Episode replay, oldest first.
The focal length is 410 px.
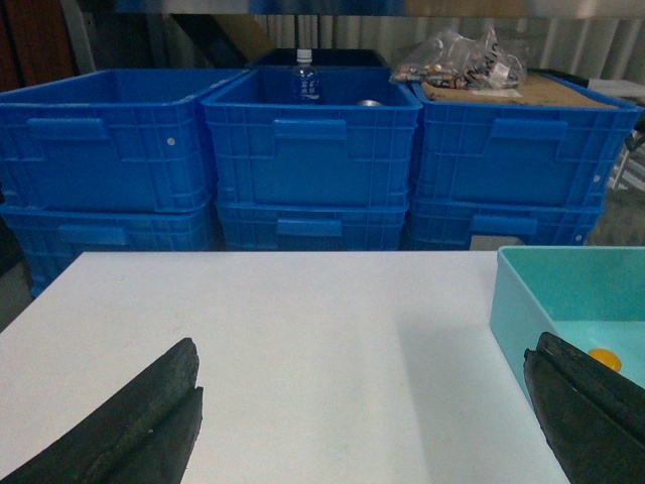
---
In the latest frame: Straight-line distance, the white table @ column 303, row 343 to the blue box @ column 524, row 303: nine inches.
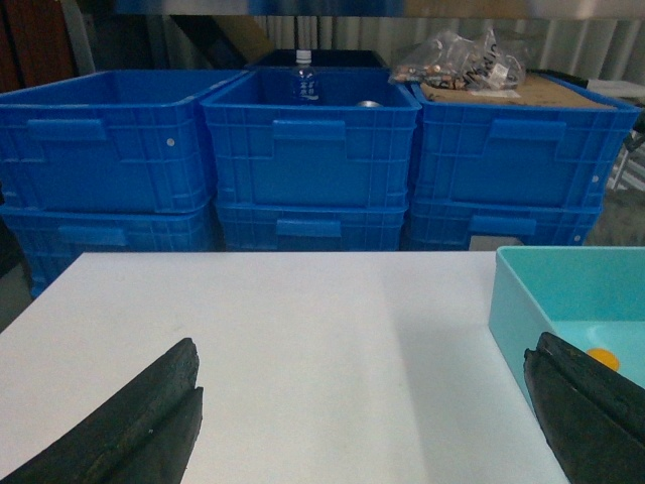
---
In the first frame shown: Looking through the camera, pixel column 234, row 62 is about fifty-two inches away.
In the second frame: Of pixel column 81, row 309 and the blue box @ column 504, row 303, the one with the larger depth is pixel column 81, row 309.
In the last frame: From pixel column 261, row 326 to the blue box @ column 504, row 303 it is eleven inches.
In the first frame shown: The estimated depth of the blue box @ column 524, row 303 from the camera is fifteen inches.
